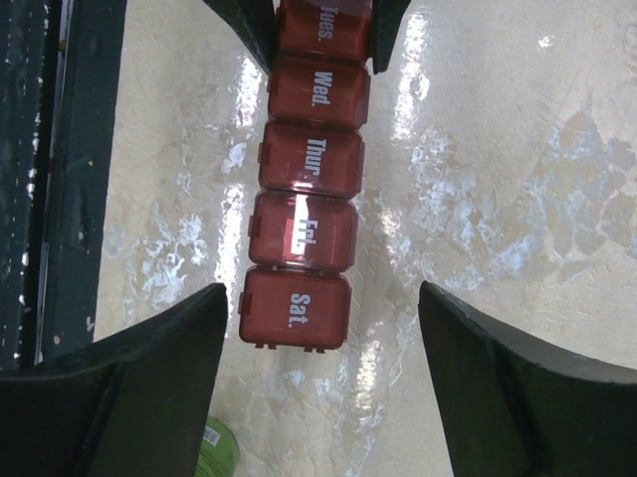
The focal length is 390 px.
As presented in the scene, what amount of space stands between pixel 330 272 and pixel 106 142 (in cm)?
17.7

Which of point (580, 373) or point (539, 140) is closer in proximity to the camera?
point (580, 373)

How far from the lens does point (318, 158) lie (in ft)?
0.483

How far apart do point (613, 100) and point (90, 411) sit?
278 millimetres

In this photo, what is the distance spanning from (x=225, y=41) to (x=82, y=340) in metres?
0.203

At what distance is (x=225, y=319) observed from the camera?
14.5 cm

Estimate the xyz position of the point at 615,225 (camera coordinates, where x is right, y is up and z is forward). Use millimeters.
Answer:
(167, 11, 224)

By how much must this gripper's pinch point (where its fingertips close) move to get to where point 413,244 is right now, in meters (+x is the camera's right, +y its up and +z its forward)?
(0.051, 0.018, 0.076)

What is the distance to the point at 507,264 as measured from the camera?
0.226 m

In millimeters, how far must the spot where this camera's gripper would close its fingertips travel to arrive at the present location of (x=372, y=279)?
82

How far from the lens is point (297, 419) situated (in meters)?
0.231

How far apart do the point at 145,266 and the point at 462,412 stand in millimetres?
191

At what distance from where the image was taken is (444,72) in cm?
22.0

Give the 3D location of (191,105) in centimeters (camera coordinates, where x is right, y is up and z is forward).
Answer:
(-7.7, 7.9, 22.2)

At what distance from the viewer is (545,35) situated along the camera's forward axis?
21.8 cm

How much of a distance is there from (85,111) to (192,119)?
0.067m

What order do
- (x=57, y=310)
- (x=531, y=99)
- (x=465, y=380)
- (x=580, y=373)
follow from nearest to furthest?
(x=580, y=373) < (x=465, y=380) < (x=531, y=99) < (x=57, y=310)

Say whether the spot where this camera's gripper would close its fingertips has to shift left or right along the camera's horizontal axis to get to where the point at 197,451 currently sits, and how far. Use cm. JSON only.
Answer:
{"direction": "left", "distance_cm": 3.7}

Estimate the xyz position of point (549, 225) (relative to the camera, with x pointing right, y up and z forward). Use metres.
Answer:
(0.129, 0.011, 0.224)

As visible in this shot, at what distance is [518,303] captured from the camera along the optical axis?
0.227m

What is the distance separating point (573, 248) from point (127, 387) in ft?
0.777

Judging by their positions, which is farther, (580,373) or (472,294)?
(472,294)

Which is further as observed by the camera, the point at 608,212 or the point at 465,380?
the point at 608,212

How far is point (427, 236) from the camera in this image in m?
0.225

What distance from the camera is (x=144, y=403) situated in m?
0.081

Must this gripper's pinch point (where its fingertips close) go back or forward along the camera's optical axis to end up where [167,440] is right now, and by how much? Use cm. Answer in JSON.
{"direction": "back", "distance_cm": 5.6}

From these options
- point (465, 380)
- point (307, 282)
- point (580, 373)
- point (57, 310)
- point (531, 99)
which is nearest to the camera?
point (580, 373)
